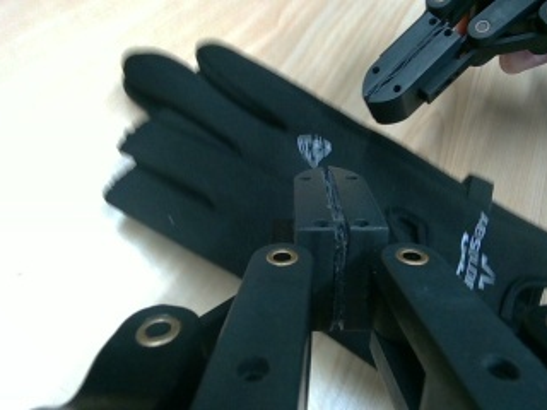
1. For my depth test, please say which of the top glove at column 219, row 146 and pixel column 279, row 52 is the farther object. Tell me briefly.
Pixel column 279, row 52 is more distant.
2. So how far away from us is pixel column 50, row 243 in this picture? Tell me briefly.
It's 0.150 m away.
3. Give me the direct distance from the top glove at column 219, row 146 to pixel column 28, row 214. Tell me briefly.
About 0.082 m, straight-line.
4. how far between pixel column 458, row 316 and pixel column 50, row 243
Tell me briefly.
About 0.149 m apart.
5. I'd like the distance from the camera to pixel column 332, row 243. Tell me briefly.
Its depth is about 0.084 m.
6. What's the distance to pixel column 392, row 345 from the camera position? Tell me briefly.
Maybe 0.076 m.
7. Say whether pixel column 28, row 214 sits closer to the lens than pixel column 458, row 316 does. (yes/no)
No.
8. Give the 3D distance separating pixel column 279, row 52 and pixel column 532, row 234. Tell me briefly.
It's about 0.185 m.
